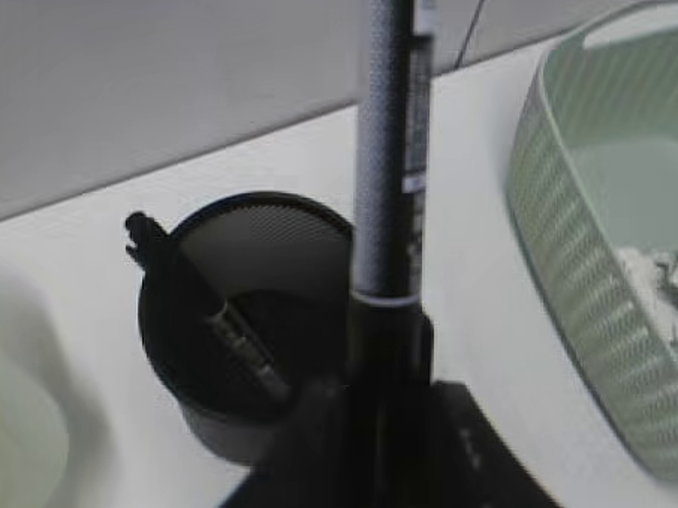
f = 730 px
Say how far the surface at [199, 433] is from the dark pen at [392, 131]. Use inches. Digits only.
9.1
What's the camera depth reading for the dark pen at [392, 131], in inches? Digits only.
3.8
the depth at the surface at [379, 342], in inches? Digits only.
4.2
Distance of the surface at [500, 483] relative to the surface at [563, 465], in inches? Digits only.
10.8
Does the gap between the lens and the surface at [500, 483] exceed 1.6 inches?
Yes
